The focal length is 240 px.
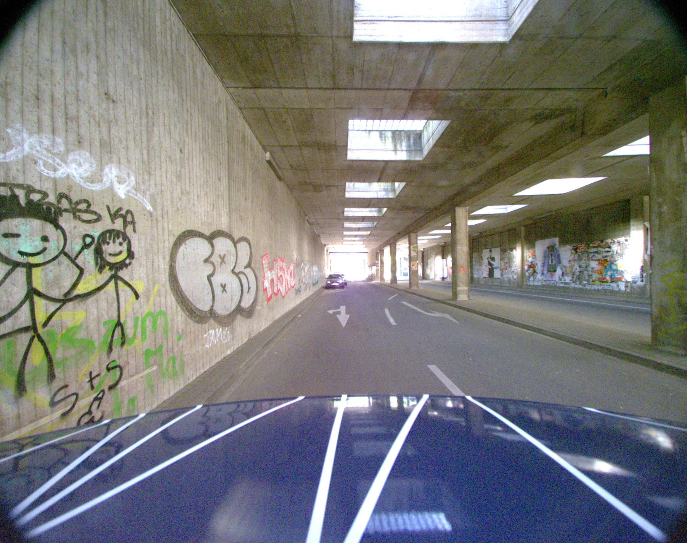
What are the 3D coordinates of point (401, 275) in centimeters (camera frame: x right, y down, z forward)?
(1294, 30, 5501)

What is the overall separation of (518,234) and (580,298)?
716 cm

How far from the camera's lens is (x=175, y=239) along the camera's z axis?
3.10 m

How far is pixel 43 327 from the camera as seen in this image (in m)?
1.74

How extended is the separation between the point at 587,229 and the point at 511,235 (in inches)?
238

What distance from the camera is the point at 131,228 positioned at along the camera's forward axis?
8.08 ft

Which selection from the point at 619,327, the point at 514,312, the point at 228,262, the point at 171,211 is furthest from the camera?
the point at 514,312

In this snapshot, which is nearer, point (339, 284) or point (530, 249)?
point (530, 249)

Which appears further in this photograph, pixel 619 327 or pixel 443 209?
pixel 443 209

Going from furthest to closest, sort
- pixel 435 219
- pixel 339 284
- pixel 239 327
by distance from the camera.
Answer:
pixel 339 284 → pixel 435 219 → pixel 239 327

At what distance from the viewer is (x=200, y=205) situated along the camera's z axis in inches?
145

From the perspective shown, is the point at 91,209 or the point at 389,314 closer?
the point at 91,209

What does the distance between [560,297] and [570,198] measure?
5.36 meters

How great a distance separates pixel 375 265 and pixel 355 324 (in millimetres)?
29419

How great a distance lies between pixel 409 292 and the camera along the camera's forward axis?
16422 millimetres

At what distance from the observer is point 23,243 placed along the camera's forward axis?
1.59 meters

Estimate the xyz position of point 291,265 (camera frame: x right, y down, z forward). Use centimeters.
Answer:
(-225, -37, 1025)

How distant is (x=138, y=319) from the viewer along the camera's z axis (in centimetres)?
252

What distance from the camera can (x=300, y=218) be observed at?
1284cm

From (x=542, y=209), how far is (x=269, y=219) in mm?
15336

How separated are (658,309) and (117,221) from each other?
735cm

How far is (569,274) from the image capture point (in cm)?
1420

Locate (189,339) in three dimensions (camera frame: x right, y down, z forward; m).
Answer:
(-2.14, 0.90, 3.32)
